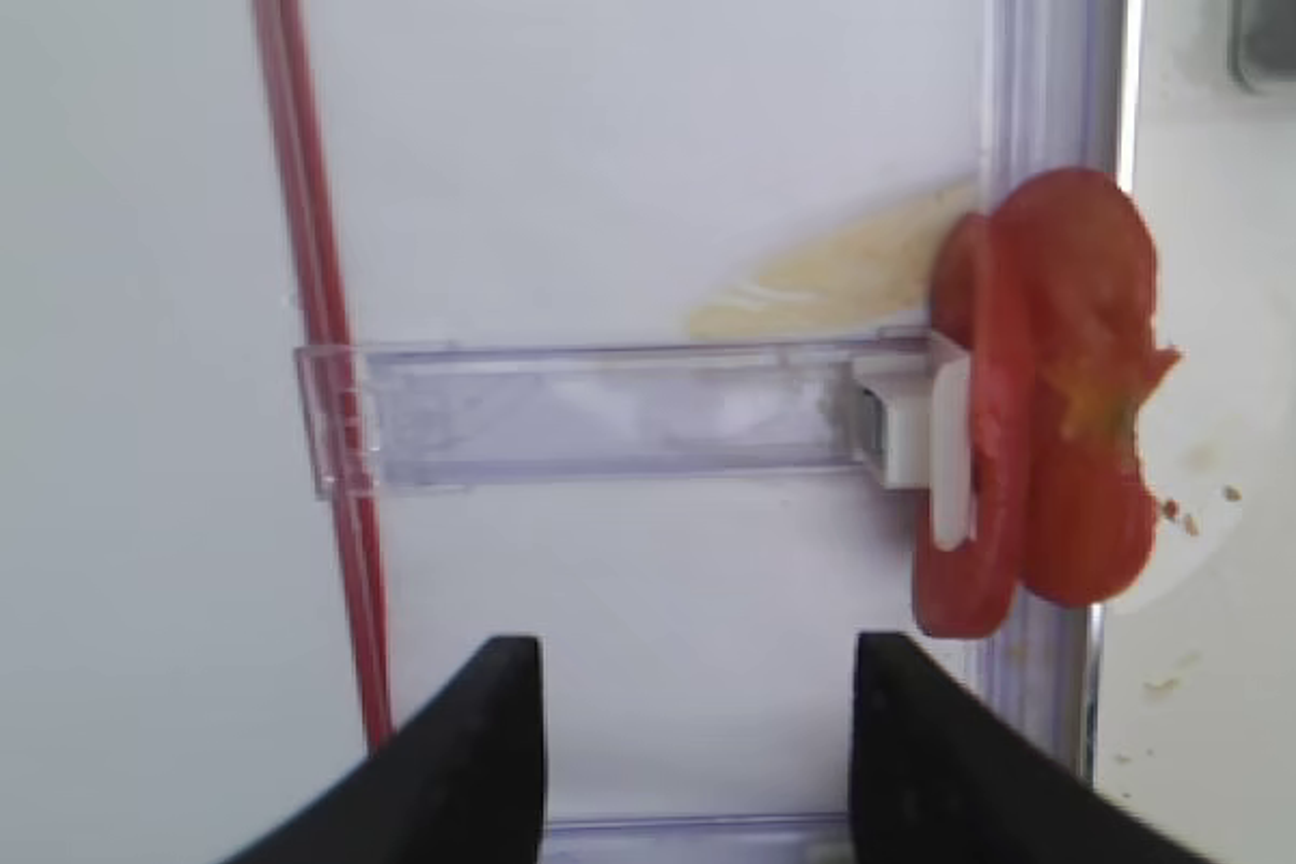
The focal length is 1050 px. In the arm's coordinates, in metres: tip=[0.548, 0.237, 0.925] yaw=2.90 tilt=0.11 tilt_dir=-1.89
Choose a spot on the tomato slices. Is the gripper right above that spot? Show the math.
Tomato slices: at (1044, 408)
Where the gripper would land: (686, 420)
Offset right in the picture ≈ 0.074 m
Offset up in the picture ≈ 0.012 m
Picture right, in the arm's axes = (cos(yaw), sin(yaw)) = (cos(2.90), sin(2.90)) = (-0.971, 0.239)
Picture up, in the arm's axes = (-sin(yaw), cos(yaw)) = (-0.239, -0.971)
Move = offset right × picture right + offset up × picture up = 0.074 × (-0.971, 0.239) + 0.012 × (-0.239, -0.971) = (-0.075, 0.006) m
New position = tip + move = (0.548, 0.237) + (-0.075, 0.006) = (0.473, 0.243) m
Distance to move = √((-0.075)² + 0.006²) = 0.075 m
Lined up (within 0.02 m)? 0.075 ≥ 0.02, so no
